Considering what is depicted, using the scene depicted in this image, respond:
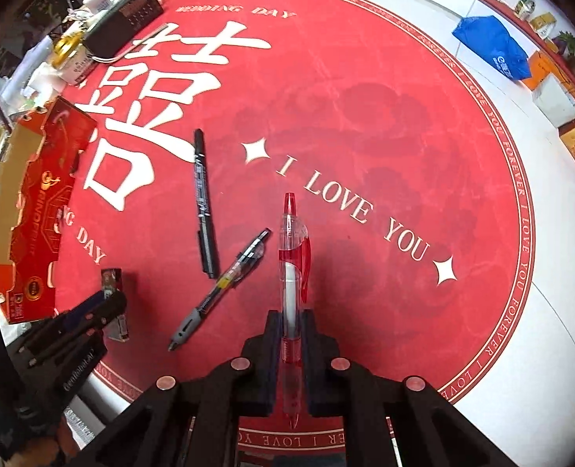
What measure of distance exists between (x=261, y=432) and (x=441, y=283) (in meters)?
0.21

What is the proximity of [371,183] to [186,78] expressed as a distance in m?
0.24

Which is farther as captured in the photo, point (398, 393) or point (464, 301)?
point (464, 301)

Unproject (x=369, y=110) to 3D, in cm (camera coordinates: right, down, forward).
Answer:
(7.6, -11.9, 19.9)

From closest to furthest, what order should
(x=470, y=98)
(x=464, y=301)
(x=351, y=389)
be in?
(x=351, y=389) < (x=464, y=301) < (x=470, y=98)

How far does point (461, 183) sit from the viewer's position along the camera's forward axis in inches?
7.15

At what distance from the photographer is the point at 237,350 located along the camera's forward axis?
183mm

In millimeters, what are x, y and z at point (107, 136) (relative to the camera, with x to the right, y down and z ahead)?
(-234, -133, 234)

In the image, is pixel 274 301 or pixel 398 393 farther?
pixel 274 301

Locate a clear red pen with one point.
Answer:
(292, 284)

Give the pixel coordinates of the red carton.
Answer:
[37,214]

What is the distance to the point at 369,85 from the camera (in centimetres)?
20.3

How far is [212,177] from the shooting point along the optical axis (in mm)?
205

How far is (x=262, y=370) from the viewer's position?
0.233 ft

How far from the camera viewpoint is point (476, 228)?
0.17m

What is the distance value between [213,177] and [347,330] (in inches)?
6.83

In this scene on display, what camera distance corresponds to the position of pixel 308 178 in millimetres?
196

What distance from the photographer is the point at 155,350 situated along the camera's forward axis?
0.19m

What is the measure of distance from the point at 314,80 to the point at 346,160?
0.323ft
